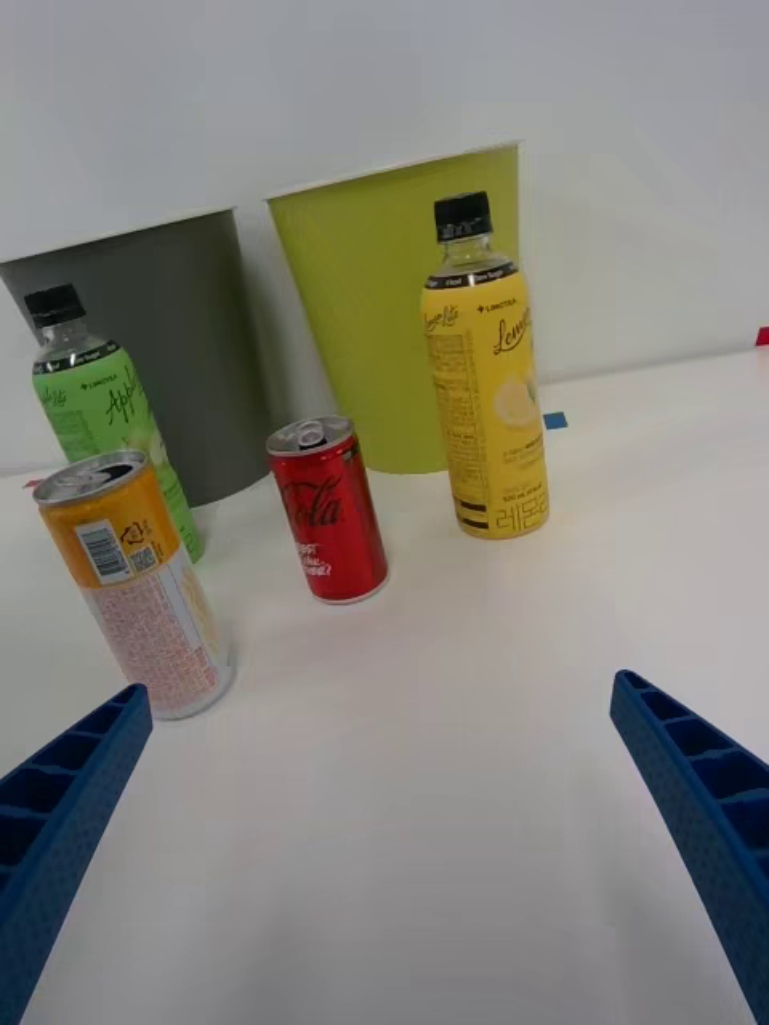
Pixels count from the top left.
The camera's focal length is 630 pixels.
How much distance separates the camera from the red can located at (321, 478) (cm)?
34.8 centimetres

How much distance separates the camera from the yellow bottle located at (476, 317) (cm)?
34.5 centimetres

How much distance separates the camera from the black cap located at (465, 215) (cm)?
33.7 centimetres

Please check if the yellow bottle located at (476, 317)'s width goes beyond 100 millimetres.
nope

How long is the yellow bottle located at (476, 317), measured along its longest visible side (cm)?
20.6 centimetres

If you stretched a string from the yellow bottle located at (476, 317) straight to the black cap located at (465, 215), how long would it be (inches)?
2.1 inches

